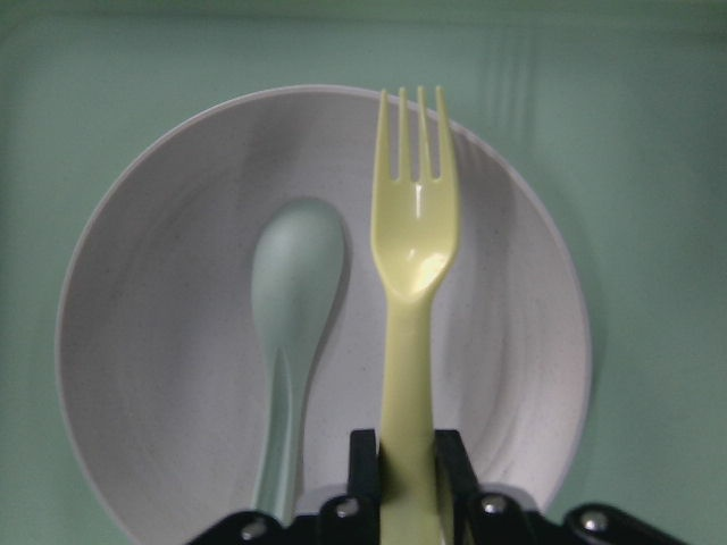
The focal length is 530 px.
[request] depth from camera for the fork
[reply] approximately 0.163 meters
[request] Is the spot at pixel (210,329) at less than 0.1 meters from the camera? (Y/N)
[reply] N
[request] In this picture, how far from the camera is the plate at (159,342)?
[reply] approximately 0.214 meters
